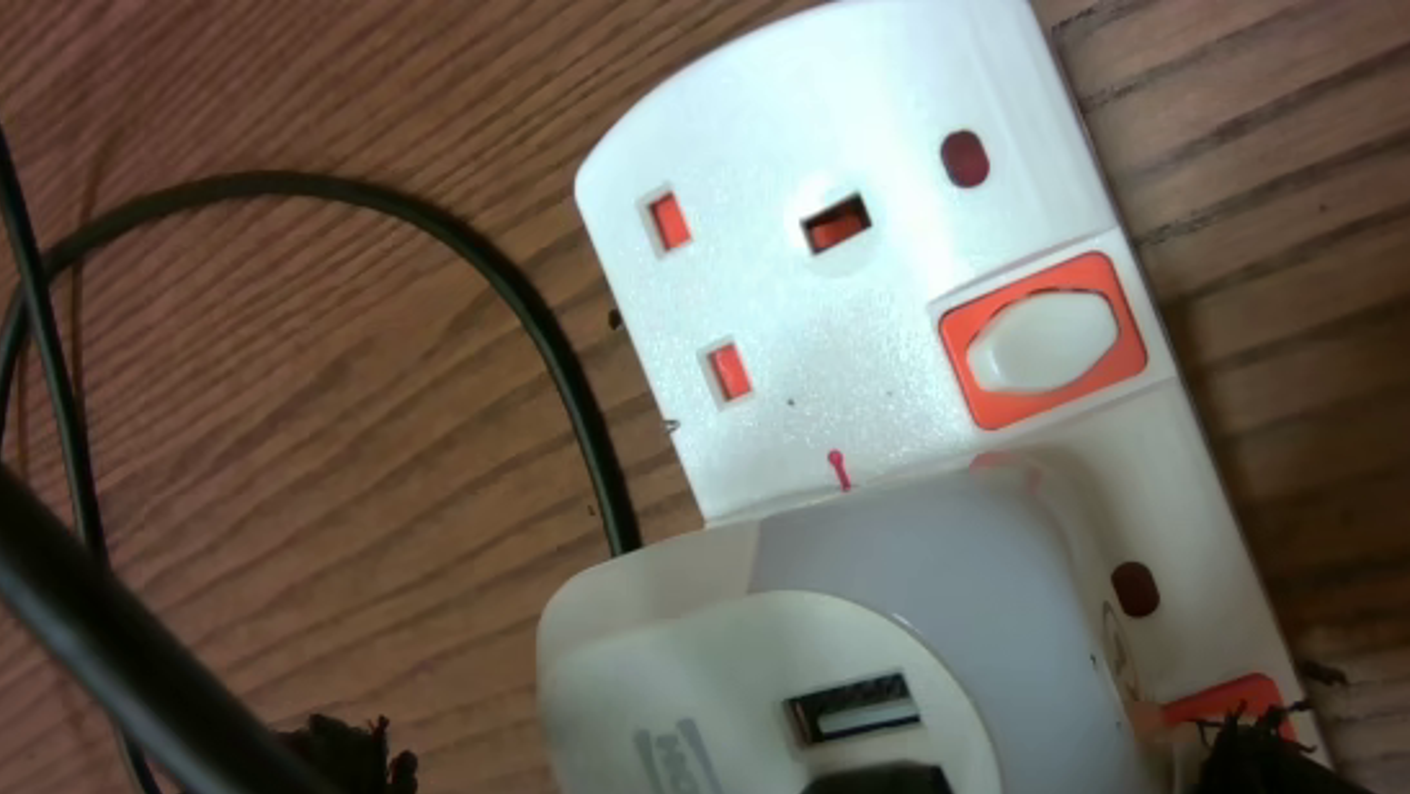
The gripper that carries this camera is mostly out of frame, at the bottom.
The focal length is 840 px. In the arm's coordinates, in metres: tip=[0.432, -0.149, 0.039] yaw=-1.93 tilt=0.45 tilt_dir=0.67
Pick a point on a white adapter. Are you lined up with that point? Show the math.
White adapter: pixel (831, 648)
Where the gripper would land: (795, 767)
Gap right in the picture ≈ 0.008 m
Gap up in the picture ≈ 0.021 m
Picture right, in the arm's axes = (cos(yaw), sin(yaw)) = (cos(-1.93), sin(-1.93)) = (-0.352, -0.936)
Picture up, in the arm's axes = (-sin(yaw), cos(yaw)) = (0.936, -0.352)
Move = gap right * picture right + gap up * picture up = 0.008 * (-0.352, -0.936) + 0.021 * (0.936, -0.352) = (0.017, -0.015) m
New position = tip + move = (0.432, -0.149) + (0.017, -0.015) = (0.449, -0.164) m
Length of the move = sqrt(0.017^2 + (-0.015)^2) = 0.023 m
Lined up (within 0.02 m)? 0.023 >= 0.02, so no
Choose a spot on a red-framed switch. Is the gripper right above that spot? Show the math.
Red-framed switch: pixel (1037, 349)
Where the gripper would land: (795, 767)
Gap right in the picture ≈ 0.020 m
Gap up in the picture ≈ 0.046 m
Picture right, in the arm's axes = (cos(yaw), sin(yaw)) = (cos(-1.93), sin(-1.93)) = (-0.352, -0.936)
Picture up, in the arm's axes = (-sin(yaw), cos(yaw)) = (0.936, -0.352)
Move = gap right * picture right + gap up * picture up = 0.020 * (-0.352, -0.936) + 0.046 * (0.936, -0.352) = (0.036, -0.035) m
New position = tip + move = (0.432, -0.149) + (0.036, -0.035) = (0.468, -0.184) m
Length of the move = sqrt(0.036^2 + (-0.035)^2) = 0.050 m
Lined up (within 0.02 m)? 0.050 >= 0.02, so no
